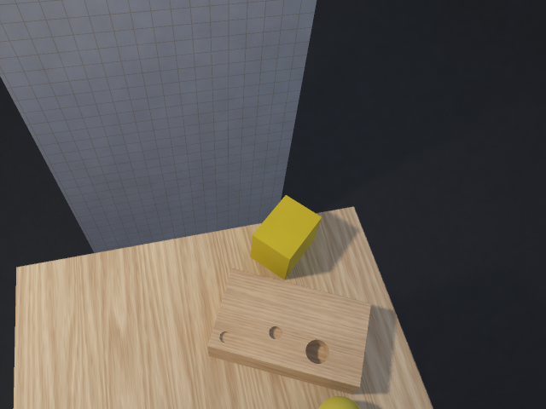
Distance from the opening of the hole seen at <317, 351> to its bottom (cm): 1.9 cm
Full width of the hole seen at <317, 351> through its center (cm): 3.0 cm
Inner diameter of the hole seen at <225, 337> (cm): 1.5 cm
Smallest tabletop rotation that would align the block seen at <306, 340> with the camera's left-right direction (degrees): 14 degrees
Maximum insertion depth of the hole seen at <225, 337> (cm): 0.4 cm
